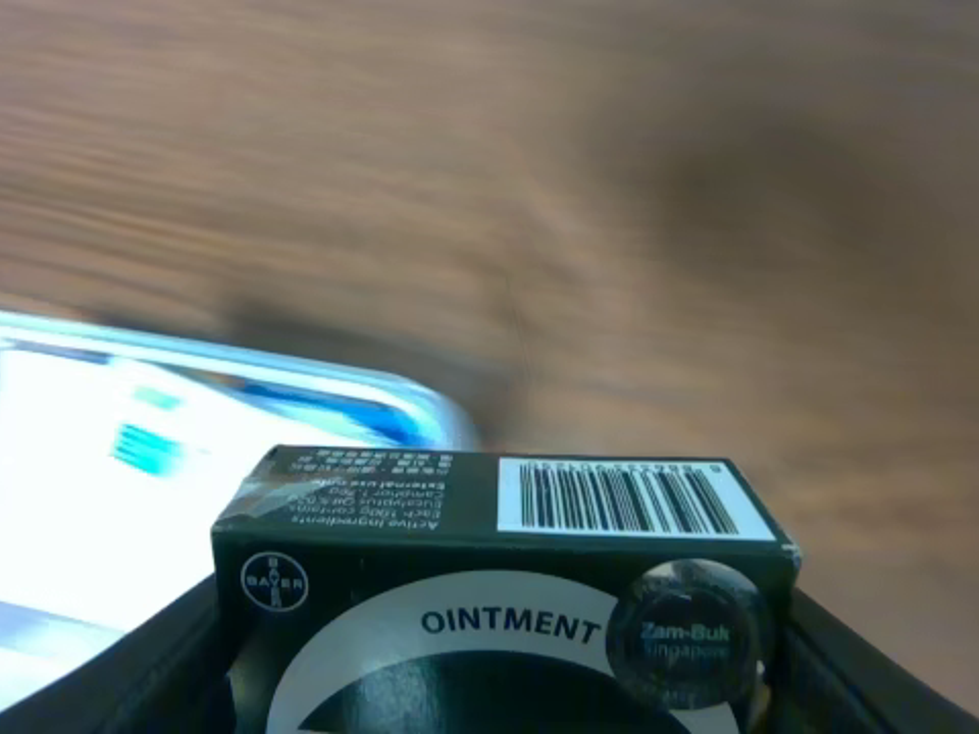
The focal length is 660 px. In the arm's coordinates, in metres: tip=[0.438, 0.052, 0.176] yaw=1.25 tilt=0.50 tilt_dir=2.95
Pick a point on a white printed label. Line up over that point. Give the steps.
White printed label: pixel (561, 498)
Going straight down, the gripper lands at: (498, 607)
Gap right in the picture ≈ 0.009 m
Gap up in the picture ≈ 0.018 m
Picture right, in the arm's axes = (cos(yaw), sin(yaw)) = (cos(1.25), sin(1.25)) = (0.315, 0.949)
Picture up, in the arm's axes = (-sin(yaw), cos(yaw)) = (-0.949, 0.315)
Move = gap right × picture right + gap up × picture up = 0.009 × (0.315, 0.949) + 0.018 × (-0.949, 0.315) = (-0.014, 0.014) m
Goal = tip + move = (0.438, 0.052) + (-0.014, 0.014) = (0.424, 0.066) m
Distance to move = √((-0.014)² + 0.014²) = 0.01980 m
Lined up before moving (within 0.02 m)? 0.01980 < 0.02, so yes
